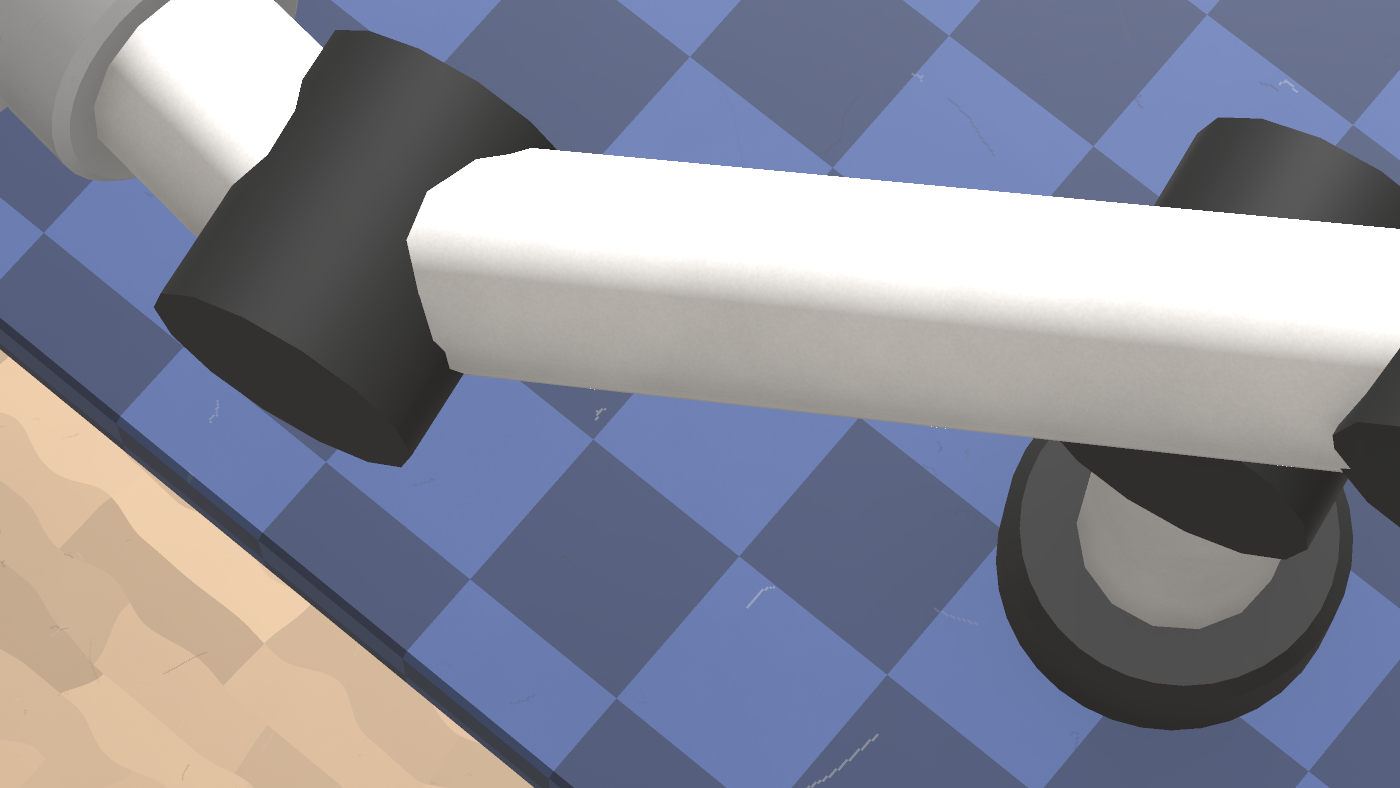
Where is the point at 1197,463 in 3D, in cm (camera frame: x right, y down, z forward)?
(11.1, 1.6, 108.5)

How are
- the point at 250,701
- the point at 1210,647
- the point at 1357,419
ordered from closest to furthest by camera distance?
1. the point at 1357,419
2. the point at 1210,647
3. the point at 250,701

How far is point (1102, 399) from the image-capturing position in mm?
1041

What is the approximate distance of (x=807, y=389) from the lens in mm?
1069

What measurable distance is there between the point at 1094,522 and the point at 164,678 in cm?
99.5

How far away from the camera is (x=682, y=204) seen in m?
1.075

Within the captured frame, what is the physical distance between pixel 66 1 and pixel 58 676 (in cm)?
106.1

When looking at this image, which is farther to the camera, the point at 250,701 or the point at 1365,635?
the point at 250,701

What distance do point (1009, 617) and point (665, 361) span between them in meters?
0.230

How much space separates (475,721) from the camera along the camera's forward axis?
128.2cm

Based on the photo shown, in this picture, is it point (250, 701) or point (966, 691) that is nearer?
point (966, 691)

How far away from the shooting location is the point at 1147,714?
1.260 metres

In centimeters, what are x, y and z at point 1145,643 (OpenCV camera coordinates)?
(11.5, 6.4, 124.8)

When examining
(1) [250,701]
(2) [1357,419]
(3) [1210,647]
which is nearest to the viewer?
(2) [1357,419]

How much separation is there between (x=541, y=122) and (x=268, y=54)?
213mm

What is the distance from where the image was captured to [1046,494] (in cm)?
126.0

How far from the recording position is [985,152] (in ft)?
4.353

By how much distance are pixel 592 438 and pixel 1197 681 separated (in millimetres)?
177

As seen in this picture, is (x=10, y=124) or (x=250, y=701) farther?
(x=250, y=701)

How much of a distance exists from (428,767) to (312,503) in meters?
0.861

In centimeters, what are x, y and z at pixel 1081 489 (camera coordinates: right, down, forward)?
(9.9, 2.5, 126.1)

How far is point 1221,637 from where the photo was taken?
49.17 inches

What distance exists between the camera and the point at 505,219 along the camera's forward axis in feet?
3.560
